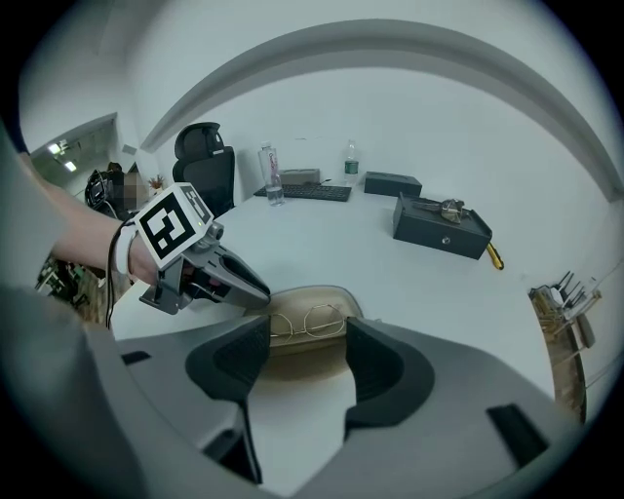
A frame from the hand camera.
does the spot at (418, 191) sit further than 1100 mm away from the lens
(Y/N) N
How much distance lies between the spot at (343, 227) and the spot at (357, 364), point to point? That's roughly 350 mm.
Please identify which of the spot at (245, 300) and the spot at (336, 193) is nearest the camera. The spot at (245, 300) is nearer.
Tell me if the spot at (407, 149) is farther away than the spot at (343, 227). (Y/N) Y
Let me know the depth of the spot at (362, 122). It's about 535 mm away.
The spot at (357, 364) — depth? 72 mm or so.
